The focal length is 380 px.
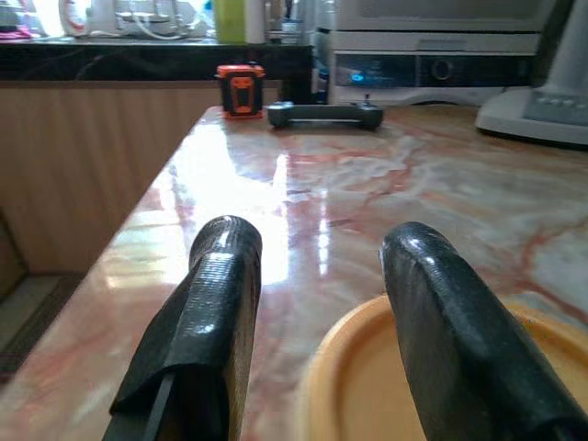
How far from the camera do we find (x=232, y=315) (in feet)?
0.207

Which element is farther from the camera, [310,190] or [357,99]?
[357,99]

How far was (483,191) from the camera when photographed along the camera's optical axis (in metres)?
0.422

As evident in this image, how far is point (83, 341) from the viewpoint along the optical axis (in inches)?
8.60

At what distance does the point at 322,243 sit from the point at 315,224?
33mm

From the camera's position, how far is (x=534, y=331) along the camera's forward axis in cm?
17.2

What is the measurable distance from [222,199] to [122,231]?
0.333 feet

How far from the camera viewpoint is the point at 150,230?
33.3 cm

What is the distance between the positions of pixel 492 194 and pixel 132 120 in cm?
100.0

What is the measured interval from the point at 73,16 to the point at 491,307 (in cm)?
159.4

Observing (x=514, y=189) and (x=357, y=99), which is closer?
(x=514, y=189)

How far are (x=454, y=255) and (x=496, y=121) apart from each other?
618 mm

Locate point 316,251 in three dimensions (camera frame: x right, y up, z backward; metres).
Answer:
(0.015, -0.026, -0.307)

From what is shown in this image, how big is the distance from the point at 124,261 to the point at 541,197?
427 mm

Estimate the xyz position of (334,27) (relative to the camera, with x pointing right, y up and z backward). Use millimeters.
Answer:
(89, 465, -897)

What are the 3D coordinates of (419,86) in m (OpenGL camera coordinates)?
(0.309, 0.338, -0.946)

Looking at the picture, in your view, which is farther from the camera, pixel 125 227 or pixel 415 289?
pixel 125 227

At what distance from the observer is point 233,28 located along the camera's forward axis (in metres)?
1.047

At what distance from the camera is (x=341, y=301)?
0.253 meters

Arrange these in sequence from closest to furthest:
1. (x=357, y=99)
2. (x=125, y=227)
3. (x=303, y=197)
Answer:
(x=125, y=227), (x=303, y=197), (x=357, y=99)

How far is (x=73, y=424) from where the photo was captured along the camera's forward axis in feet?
0.568

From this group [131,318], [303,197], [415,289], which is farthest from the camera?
[303,197]

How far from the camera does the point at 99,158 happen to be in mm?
1135
